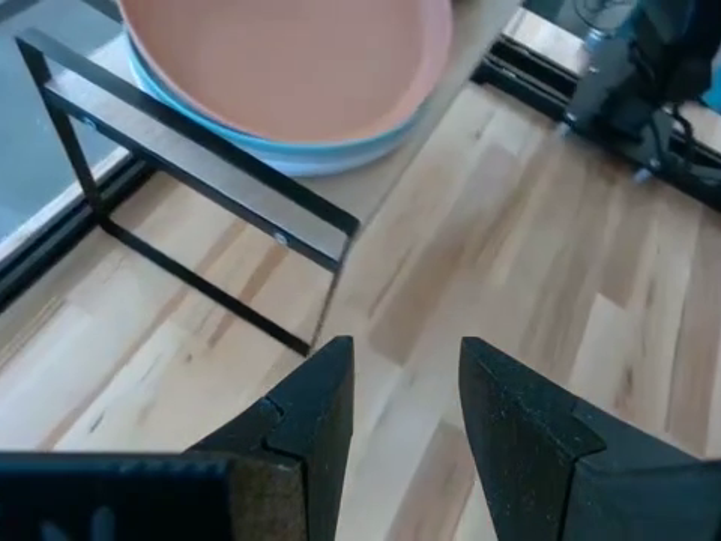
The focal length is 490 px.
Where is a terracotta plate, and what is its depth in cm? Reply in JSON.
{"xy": [304, 69], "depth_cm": 27.4}
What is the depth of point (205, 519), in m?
0.036
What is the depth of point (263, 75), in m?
0.266
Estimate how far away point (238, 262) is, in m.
0.414
